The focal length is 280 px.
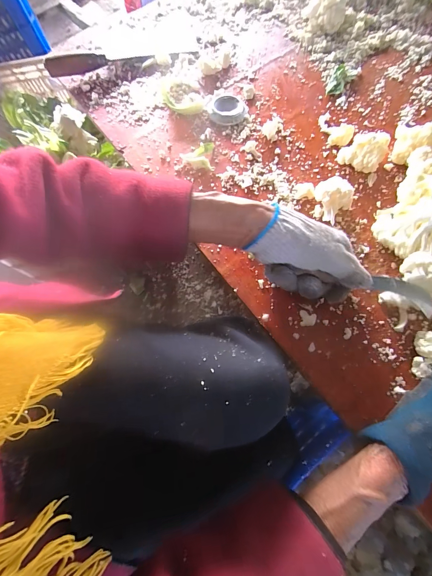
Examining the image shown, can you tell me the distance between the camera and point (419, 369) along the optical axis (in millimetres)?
295

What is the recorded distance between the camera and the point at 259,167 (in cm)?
39.9

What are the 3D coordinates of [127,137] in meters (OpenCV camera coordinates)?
(-0.140, -0.236, 0.434)

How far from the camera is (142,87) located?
461 mm

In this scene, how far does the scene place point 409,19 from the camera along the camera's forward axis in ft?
1.603

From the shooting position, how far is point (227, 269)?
350mm

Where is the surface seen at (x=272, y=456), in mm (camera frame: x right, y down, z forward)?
(72, 213, 349)

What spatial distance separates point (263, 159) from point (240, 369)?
31.9cm

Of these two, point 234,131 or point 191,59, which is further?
point 191,59

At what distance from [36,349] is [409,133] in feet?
1.520

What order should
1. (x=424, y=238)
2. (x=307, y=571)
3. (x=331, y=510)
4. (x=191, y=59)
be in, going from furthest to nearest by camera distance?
(x=191, y=59)
(x=424, y=238)
(x=331, y=510)
(x=307, y=571)

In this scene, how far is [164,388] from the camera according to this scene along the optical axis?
0.220m

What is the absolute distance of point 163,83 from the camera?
0.465m

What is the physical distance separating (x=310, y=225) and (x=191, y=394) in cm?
18.8

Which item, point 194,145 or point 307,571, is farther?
point 194,145

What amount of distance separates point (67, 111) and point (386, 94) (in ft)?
2.080

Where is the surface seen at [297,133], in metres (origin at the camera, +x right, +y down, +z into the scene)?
(0.124, -0.233, 0.417)

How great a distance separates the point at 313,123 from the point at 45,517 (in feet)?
1.730

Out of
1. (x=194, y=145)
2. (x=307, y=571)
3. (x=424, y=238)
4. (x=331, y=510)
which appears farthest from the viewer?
(x=194, y=145)

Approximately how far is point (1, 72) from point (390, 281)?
952 millimetres

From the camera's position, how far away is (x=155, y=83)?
464mm

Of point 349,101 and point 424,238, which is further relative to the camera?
point 349,101

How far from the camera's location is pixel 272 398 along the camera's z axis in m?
0.223
